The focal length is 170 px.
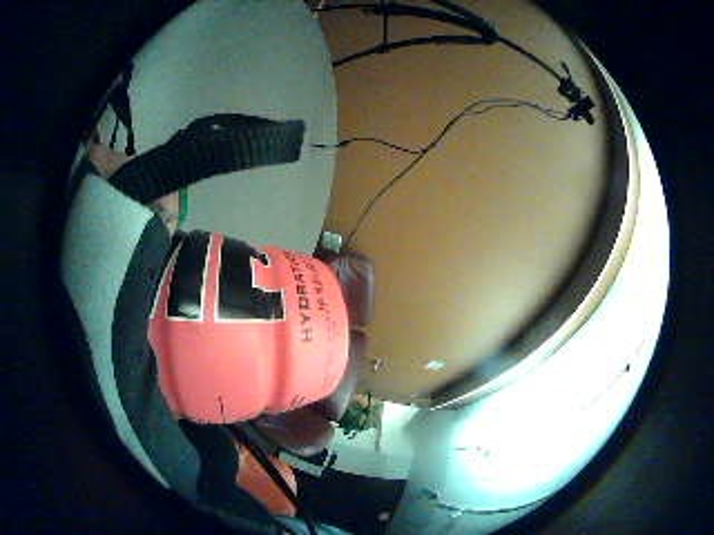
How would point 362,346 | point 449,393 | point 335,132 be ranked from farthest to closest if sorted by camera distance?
point 449,393, point 362,346, point 335,132

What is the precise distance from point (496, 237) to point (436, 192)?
367mm

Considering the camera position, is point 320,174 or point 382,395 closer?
point 320,174

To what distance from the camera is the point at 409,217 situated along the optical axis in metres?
0.761

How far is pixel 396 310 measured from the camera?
1.104 metres

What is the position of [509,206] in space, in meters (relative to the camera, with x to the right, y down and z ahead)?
(0.653, -0.229, 0.570)

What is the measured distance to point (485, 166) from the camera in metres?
0.534

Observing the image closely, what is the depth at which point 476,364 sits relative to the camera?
117.9 cm

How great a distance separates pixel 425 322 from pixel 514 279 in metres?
0.632

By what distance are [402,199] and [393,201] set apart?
0.042 meters

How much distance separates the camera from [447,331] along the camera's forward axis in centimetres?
106.4

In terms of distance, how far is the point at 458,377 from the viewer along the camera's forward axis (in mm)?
1381

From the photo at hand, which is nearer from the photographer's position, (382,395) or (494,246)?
(494,246)

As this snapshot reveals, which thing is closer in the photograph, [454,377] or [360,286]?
[360,286]

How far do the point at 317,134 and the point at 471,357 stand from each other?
1786 millimetres

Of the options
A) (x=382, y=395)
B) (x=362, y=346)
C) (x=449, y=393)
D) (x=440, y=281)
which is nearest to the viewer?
(x=440, y=281)

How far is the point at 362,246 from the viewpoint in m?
0.924

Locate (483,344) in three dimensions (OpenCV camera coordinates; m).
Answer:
(0.938, 0.677, 1.032)

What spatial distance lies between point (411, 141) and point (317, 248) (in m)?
0.777

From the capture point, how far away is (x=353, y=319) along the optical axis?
1.083 metres

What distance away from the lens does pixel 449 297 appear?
0.916 metres

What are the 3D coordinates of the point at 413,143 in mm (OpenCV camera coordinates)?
(212, -470, 592)

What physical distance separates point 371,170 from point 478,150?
0.469m
